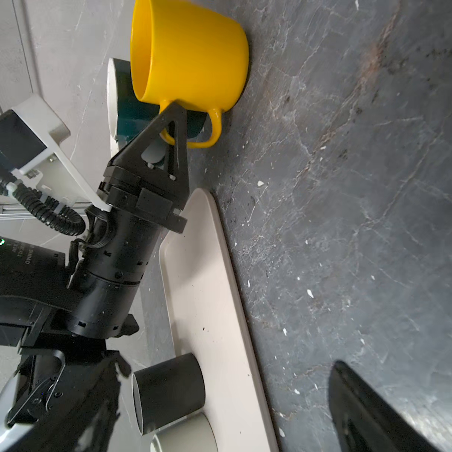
Question: The yellow mug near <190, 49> closer than 14 cm to the fingertips? Return JSON.
Answer: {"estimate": false}

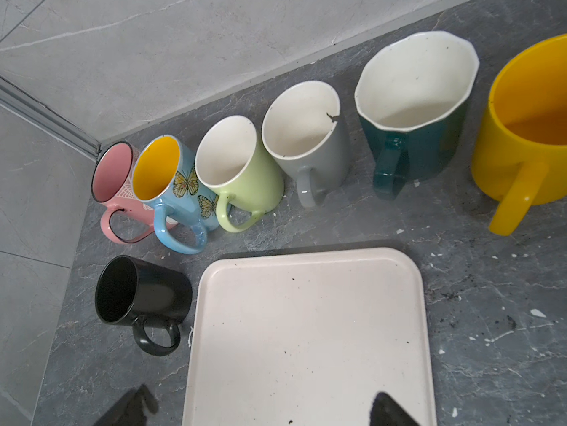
Question: The black mug near <141, 291> closer than 15 cm to the fingertips? Return JSON.
Answer: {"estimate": false}

